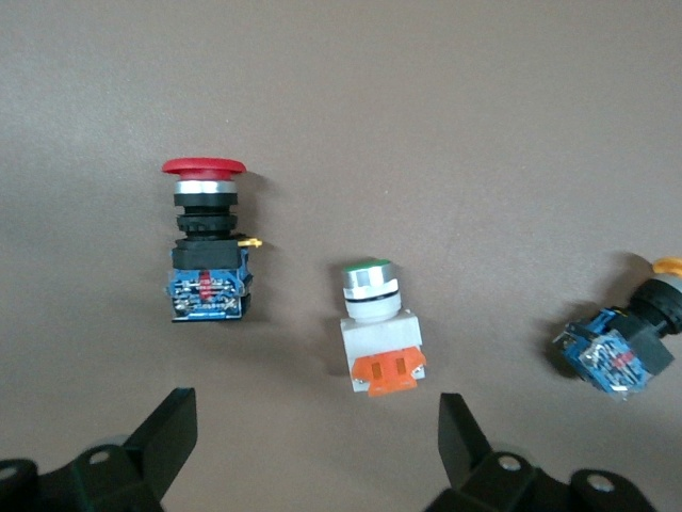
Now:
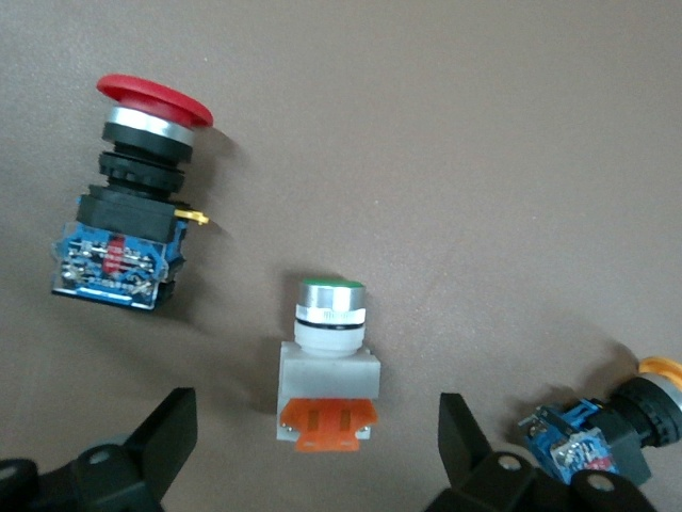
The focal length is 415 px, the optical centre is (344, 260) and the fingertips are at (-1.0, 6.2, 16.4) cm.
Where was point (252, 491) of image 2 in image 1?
[346, 434]
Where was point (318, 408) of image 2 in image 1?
[378, 361]
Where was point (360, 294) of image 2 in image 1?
[390, 269]
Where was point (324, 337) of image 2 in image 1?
[370, 308]
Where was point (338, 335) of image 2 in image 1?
[380, 304]
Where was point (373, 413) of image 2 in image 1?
[421, 356]
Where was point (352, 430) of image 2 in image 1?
[408, 372]
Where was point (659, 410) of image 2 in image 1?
[669, 303]
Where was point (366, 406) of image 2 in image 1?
[414, 352]
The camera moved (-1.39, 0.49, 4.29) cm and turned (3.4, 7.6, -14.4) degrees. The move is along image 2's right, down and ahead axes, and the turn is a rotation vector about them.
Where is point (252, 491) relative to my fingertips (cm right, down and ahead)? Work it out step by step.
Same point in image 1: (346, 434)
Lens distortion: small
Without the rotation = (346, 434) rotated by (-3.4, -7.6, 14.4) degrees = (242, 454)
Disparity in y = 454 − 491 = -37 px
Pixels from centre = 454 − 260 = 194 px
Depth = (focal length × move down − pixels from centre × move ahead) / disparity = (415 × 0.49 − 194 × 4.29) / (-37) = (203.35 − 832.26) / (-37) = -628.91 / (-37) = 17.0 cm
Right of the camera = (x − centre x) × depth / focal length = (252 − 344) × 17.0 / 415 = -3.8 cm
Down from the camera = (y − centre y) × depth / focal length = (491 − 260) × 17.0 / 415 = 9.5 cm
Offset = (right, down, depth) − fingertips = (-3.8, 9.5, 17.0) − (-1.0, 6.2, 16.4) = (-2.8, 3.3, 0.6) cm
Would the fingertips close on that exact spot? no
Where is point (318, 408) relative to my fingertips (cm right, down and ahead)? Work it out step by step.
Same point in image 1: (378, 361)
Lens distortion: small
Without the rotation = (378, 361) rotated by (-3.4, -7.6, 14.4) degrees = (294, 386)
Disparity in x = 294 − 318 = -24 px
Pixels from centre = 294 − 344 = -50 px
Depth = (focal length × move right − pixels from centre × move ahead) / disparity = (415 × (-1.39) − (-50) × 4.29) / (-24) = (-576.85 − (-214.5)) / (-24) = -362.35 / (-24) = 15.1 cm
Right of the camera = (x − centre x) × depth / focal length = (318 − 344) × 15.1 / 415 = -0.9 cm
Down from the camera = (y − centre y) × depth / focal length = (408 − 260) × 15.1 / 415 = 5.4 cm
Offset = (right, down, depth) − fingertips = (-0.9, 5.4, 15.1) − (-1.0, 6.2, 16.4) = (0.1, -0.8, -1.3) cm
Would the fingertips close on that exact spot? yes
